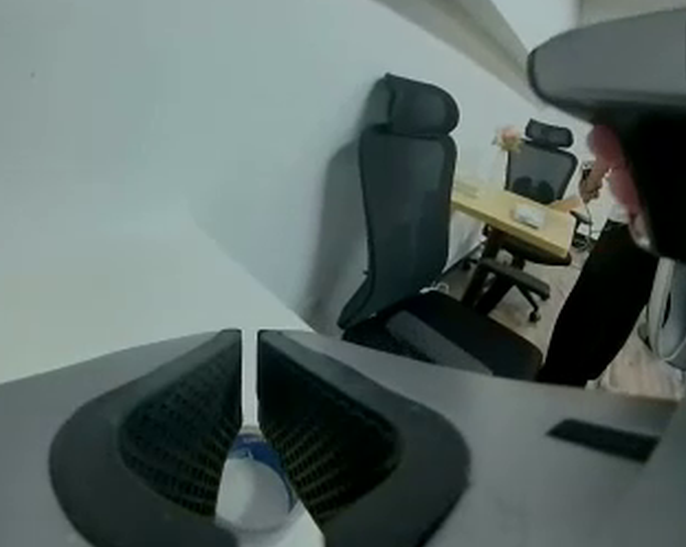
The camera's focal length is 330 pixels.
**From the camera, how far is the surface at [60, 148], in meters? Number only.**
0.334

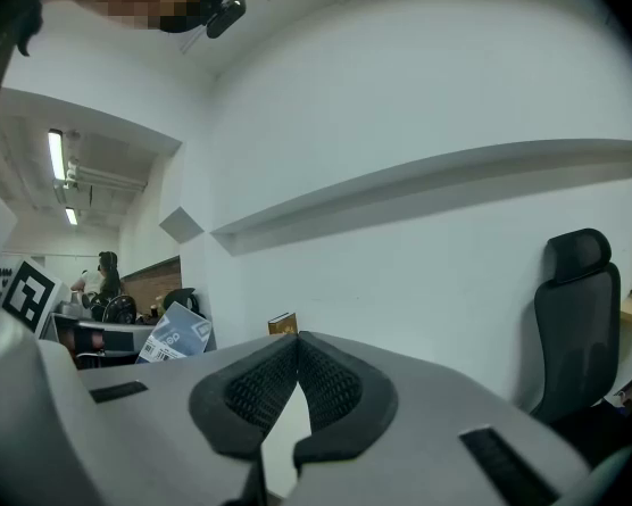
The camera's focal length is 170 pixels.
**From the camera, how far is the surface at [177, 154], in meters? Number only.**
0.846

